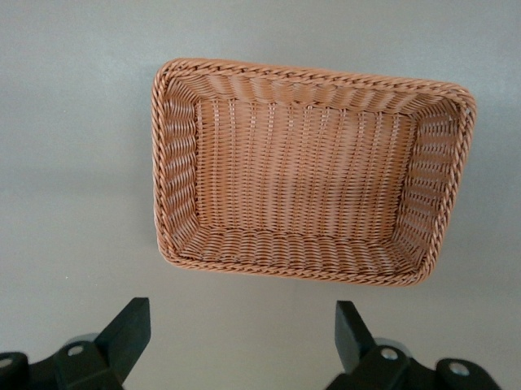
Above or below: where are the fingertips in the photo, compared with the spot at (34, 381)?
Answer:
above
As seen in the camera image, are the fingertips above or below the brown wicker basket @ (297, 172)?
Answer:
below
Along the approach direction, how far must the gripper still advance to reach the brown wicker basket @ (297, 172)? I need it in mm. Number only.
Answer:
257
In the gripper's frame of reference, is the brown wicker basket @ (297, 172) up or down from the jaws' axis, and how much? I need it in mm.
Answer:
74 up
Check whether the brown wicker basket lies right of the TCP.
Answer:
yes
